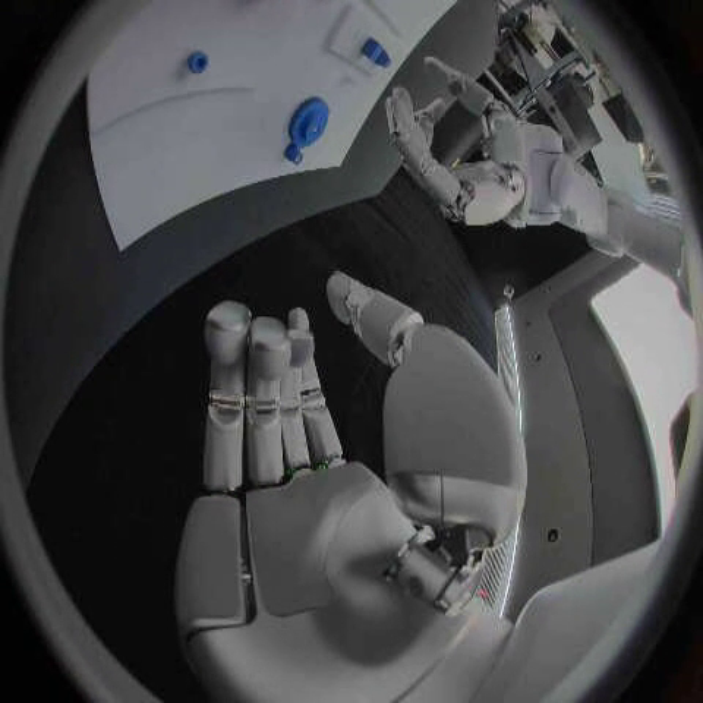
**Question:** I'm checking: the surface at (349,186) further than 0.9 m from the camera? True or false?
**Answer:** False

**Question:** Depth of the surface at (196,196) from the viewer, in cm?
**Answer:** 15.5

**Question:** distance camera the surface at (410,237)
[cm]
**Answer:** 158.2

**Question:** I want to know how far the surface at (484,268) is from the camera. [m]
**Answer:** 2.643

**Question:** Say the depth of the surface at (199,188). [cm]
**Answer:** 15.0

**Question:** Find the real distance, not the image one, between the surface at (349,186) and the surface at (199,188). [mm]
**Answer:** 429

